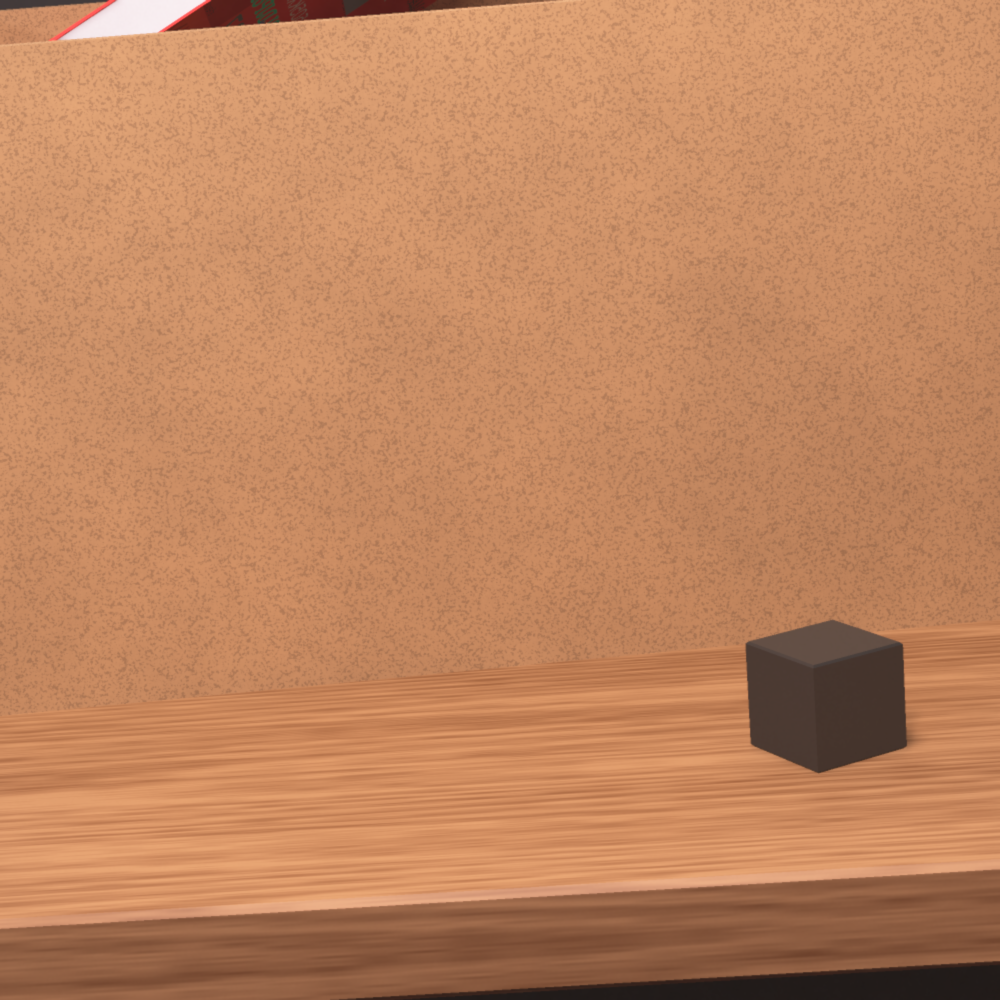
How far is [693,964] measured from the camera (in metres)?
0.683

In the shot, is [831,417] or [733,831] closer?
[733,831]

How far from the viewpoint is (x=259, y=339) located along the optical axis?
2.746 feet

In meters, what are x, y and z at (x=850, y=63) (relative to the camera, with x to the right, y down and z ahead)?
(0.114, -0.142, 0.833)

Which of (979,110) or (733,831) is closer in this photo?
(733,831)

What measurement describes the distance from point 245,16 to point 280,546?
0.703ft

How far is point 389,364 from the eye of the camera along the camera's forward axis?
0.843 meters

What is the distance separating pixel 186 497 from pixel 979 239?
27.6cm

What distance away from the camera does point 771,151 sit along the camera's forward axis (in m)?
0.837

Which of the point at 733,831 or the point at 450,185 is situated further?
the point at 450,185

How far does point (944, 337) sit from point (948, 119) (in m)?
0.072

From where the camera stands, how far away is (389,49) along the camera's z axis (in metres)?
0.819

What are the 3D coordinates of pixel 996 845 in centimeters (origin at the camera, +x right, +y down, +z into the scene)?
(13.3, 9.2, 68.5)

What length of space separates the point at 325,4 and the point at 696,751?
14.40 inches

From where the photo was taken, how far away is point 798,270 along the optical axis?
847 mm

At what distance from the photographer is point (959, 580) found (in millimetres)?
877

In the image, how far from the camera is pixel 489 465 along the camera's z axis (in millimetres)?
853
